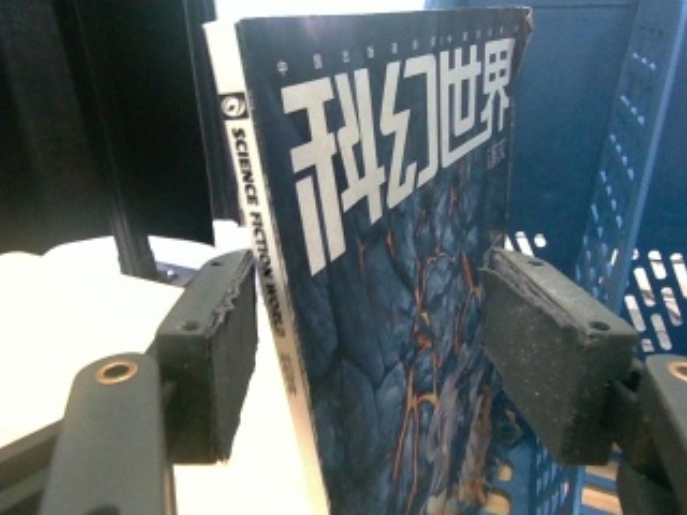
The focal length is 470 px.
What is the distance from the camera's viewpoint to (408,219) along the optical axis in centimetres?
15.4

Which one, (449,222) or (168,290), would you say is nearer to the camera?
(449,222)

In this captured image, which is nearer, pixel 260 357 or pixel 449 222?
pixel 449 222

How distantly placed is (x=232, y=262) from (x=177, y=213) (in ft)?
4.890

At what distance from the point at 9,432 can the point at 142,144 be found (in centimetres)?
121.9

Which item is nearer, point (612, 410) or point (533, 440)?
point (612, 410)

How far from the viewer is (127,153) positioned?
55.40 inches

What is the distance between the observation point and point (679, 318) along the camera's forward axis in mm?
273

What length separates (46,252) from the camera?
1413mm

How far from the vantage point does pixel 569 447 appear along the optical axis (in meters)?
0.077

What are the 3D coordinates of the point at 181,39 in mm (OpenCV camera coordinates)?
(-428, -575, 1214)

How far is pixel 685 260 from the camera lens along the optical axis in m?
0.259

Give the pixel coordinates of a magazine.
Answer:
(383, 258)

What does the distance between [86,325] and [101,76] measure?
43.35 inches

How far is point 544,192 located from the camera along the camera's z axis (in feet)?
0.865

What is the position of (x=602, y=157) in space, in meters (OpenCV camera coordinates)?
(0.130, -0.050, 0.236)

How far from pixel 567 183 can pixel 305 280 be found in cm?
21.6

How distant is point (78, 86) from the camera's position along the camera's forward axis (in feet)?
4.243
